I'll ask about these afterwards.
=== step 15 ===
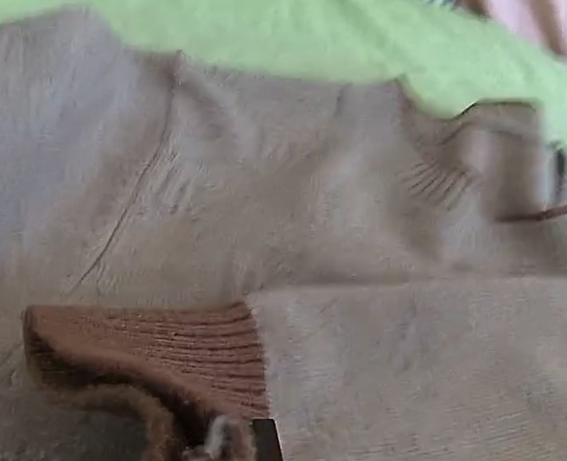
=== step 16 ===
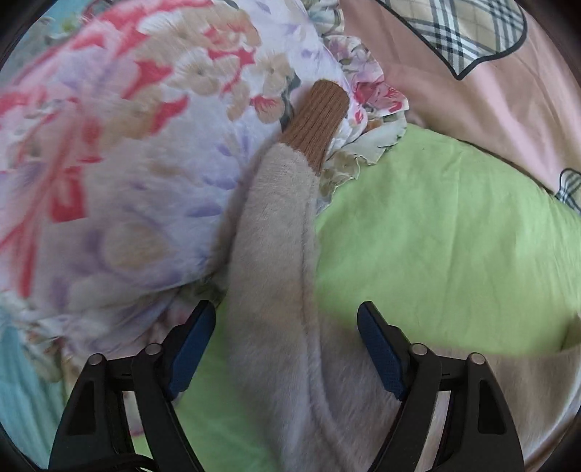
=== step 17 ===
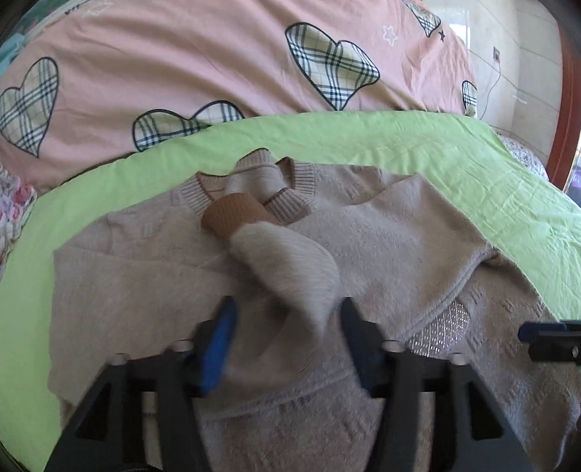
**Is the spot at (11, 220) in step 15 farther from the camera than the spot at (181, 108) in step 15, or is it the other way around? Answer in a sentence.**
Looking at the spot at (11, 220) in step 15 and the spot at (181, 108) in step 15, the one further back is the spot at (181, 108) in step 15.

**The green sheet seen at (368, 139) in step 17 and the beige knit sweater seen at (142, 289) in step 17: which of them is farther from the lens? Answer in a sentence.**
Measured from the camera, the farther of the green sheet seen at (368, 139) in step 17 and the beige knit sweater seen at (142, 289) in step 17 is the green sheet.

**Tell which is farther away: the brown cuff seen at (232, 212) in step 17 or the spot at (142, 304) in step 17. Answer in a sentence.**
Depth comparison of the brown cuff seen at (232, 212) in step 17 and the spot at (142, 304) in step 17: the farther is the brown cuff seen at (232, 212) in step 17.

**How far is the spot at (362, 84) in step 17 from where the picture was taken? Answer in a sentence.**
Judging by eye, the spot at (362, 84) in step 17 is 0.404 m from the camera.

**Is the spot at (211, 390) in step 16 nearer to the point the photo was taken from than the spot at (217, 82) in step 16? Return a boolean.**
false

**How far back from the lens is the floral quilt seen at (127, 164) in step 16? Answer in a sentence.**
Along the camera's viewing axis, the floral quilt seen at (127, 164) in step 16 is 0.071 m out.

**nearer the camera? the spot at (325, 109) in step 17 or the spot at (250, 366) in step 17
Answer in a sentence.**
Comparing the spot at (325, 109) in step 17 with the spot at (250, 366) in step 17, the nearer to the camera is the spot at (250, 366) in step 17.

